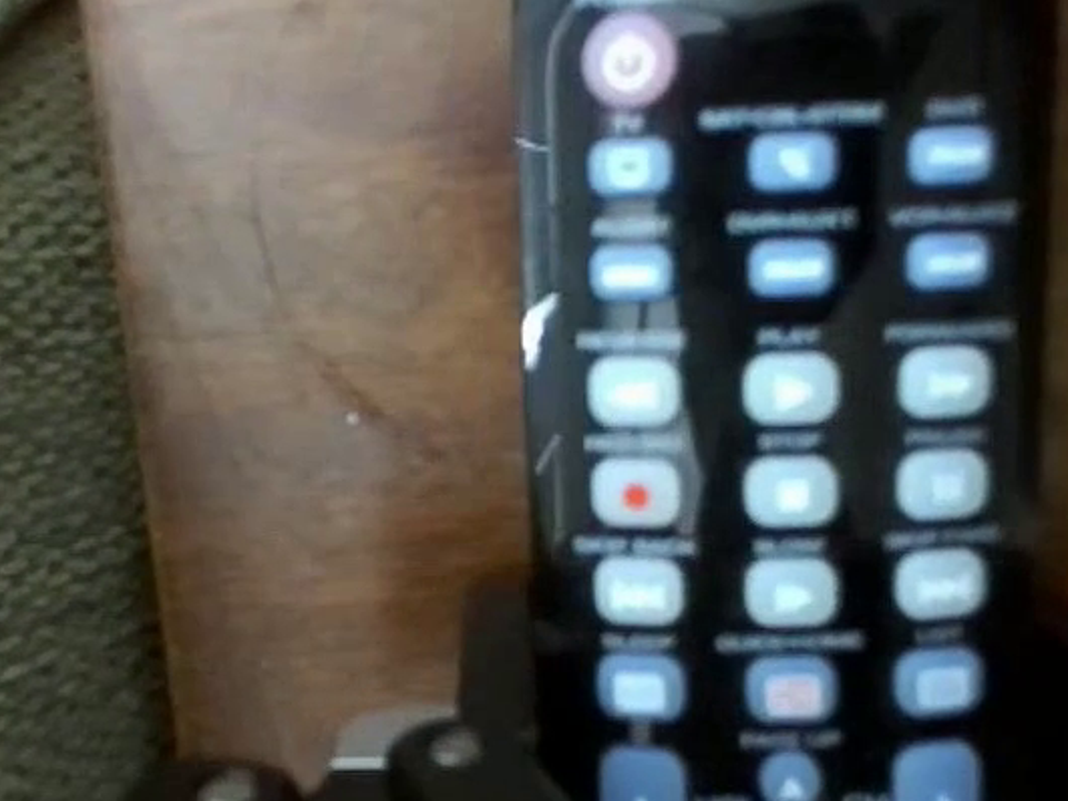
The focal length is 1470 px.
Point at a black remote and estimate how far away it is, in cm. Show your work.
Location: (785, 17)
Opposite edges: (528, 420), (1035, 437)
Size in pixels = √((1035 − 528)² + (437 − 420)²) = 507 px
True size ≈ 4.8 cm
Distance from the camera = focal length × true size / size in pixels = 1470 × 4.8 / 507 = 13.9 cm
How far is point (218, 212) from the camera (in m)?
0.169
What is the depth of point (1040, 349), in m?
0.142
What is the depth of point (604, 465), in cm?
14.3
